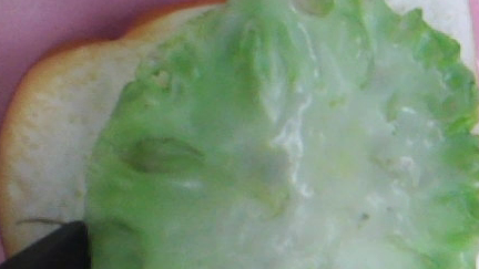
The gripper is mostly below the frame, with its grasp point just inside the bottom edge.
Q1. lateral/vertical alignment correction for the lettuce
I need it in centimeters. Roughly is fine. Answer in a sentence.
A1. Go 1 centimeter left and 1 centimeter up.

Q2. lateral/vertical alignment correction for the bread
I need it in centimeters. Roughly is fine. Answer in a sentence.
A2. Go 6 centimeters left and 3 centimeters up.

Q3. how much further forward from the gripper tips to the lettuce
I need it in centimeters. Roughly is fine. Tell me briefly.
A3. Looks like 2 centimeters.

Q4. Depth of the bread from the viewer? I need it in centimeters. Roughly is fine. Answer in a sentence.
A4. It's 12 centimeters away.

